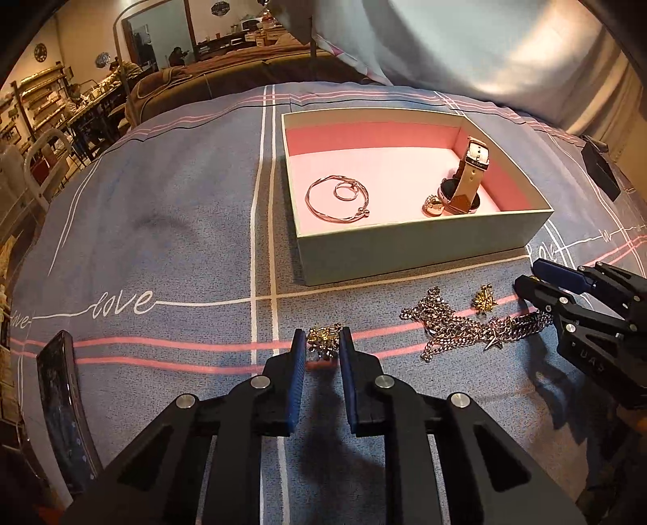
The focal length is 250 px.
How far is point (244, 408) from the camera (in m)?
0.065
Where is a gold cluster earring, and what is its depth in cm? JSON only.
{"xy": [323, 341], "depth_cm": 12.4}
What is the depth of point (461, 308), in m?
0.145
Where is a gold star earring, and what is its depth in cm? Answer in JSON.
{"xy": [485, 299], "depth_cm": 14.4}
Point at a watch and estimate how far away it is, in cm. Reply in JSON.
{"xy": [465, 181], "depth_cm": 16.0}
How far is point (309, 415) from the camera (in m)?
0.115
